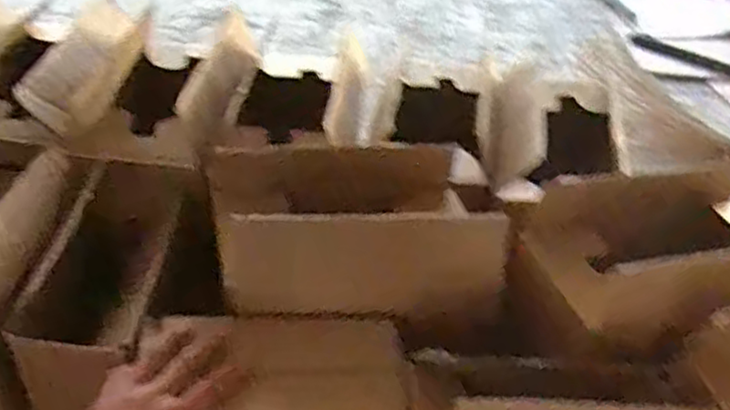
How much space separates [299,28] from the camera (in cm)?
289.2

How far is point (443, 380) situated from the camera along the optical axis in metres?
0.534

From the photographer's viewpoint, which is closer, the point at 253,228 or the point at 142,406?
the point at 142,406

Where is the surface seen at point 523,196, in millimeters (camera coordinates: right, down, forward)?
(150, -8, 672)

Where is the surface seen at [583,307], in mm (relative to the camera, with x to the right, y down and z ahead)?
(174, 82, 565)

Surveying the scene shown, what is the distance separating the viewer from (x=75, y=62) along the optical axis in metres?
0.733

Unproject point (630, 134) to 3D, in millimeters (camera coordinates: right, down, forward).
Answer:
(918, -244, 2443)

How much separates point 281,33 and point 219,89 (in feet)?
7.249

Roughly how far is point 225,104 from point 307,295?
0.749ft

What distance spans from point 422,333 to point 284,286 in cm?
11.4

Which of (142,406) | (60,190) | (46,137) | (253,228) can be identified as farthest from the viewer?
(46,137)

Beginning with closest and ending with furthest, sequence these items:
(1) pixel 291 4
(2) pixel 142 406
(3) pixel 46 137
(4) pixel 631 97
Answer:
(2) pixel 142 406
(3) pixel 46 137
(4) pixel 631 97
(1) pixel 291 4

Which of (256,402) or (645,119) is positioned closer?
(256,402)

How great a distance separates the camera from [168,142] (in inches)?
27.75

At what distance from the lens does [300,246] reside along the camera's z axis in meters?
0.541

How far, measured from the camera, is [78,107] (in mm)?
692

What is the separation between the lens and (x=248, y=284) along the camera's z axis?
0.554 m

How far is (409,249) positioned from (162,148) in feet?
0.951

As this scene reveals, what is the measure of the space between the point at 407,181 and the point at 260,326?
0.647 ft

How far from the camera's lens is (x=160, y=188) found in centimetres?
71.3

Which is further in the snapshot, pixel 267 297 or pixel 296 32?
pixel 296 32

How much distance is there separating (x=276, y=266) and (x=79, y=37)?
408mm

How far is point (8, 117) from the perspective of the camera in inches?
28.25
